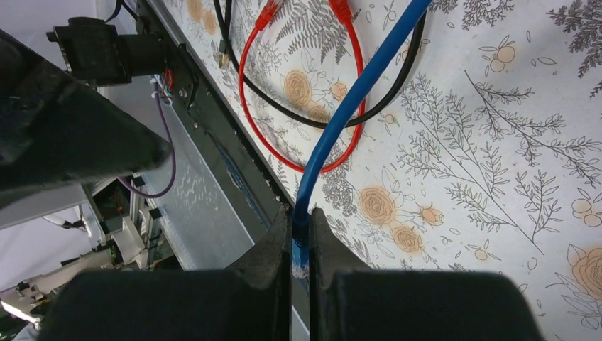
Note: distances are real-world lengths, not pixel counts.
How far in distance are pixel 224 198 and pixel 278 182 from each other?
0.148m

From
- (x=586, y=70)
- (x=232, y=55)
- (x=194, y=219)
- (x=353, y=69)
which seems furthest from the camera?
(x=194, y=219)

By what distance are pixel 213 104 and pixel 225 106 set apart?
0.064ft

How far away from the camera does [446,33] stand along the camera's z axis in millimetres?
212

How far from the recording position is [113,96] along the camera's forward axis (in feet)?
2.661

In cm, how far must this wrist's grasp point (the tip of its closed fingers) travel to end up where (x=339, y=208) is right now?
19.7

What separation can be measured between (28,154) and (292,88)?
24.4cm

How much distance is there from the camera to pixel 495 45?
0.637ft

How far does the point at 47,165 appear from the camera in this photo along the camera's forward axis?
0.131 m

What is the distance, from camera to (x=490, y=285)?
0.107 ft

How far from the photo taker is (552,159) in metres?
0.192

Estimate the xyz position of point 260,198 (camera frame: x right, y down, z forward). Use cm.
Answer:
(-6.4, 3.6, 44.8)

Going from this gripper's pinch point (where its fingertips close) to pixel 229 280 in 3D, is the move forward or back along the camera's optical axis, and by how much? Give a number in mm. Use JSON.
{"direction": "back", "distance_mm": 116}

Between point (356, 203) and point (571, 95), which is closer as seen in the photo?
point (571, 95)

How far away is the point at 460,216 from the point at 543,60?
4.82 inches

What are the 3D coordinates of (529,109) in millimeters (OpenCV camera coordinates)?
(143, -41, 192)

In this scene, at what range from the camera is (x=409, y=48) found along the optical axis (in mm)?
222

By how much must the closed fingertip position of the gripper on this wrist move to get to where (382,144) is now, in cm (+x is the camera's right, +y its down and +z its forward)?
(7.2, -4.5, 12.7)

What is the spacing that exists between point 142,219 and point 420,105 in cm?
92.2

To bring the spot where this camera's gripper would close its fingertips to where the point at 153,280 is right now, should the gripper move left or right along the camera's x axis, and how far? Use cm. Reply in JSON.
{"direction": "left", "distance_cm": 1.6}

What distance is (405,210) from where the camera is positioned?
282 mm

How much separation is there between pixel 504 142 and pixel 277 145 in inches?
9.66

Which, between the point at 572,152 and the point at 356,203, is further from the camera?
the point at 356,203

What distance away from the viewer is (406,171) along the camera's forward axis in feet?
0.879

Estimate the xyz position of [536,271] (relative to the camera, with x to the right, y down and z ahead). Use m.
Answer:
(0.168, 0.070, 0.219)

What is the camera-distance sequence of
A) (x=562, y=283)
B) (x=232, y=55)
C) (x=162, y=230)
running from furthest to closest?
(x=162, y=230), (x=232, y=55), (x=562, y=283)

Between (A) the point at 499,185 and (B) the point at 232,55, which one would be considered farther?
(B) the point at 232,55
